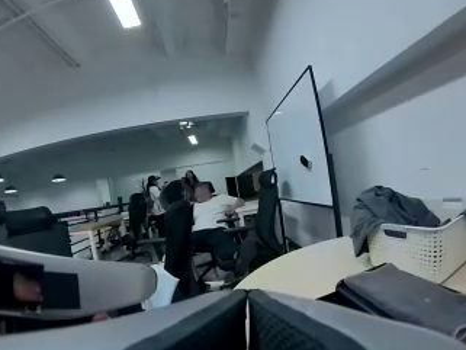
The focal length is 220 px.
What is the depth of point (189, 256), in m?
1.250
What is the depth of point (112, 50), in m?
2.811
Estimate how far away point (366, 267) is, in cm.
57.4
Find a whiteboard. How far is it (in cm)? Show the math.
Location: (295, 125)
Edges: (289, 92), (307, 203)
Span in the image = sqrt((307 - 289)^2 + (203 - 92)^2) = 112 px
Physical span ≈ 86.2 cm
Distance from the camera = focal length * physical span / span in the image = 220 * 86.2 / 112 = 169.3 cm
